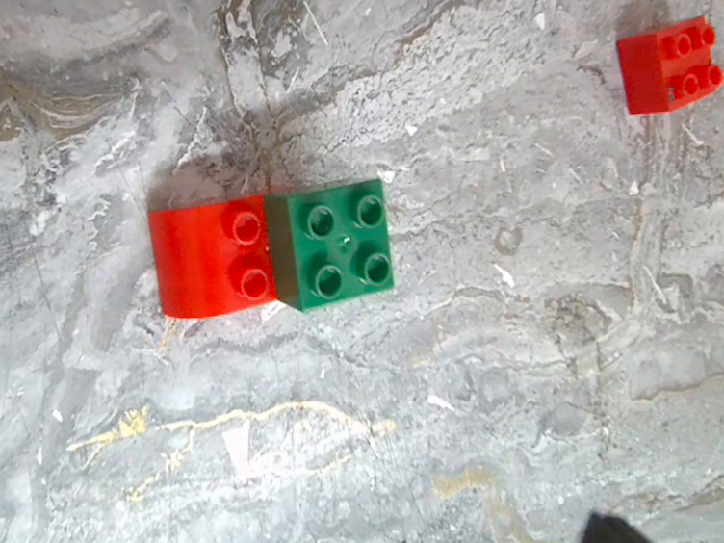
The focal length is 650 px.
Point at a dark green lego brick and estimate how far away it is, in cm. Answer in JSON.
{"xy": [330, 248], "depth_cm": 18.9}
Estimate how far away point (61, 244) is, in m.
0.196
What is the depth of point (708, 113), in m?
0.307
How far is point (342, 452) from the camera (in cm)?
23.4
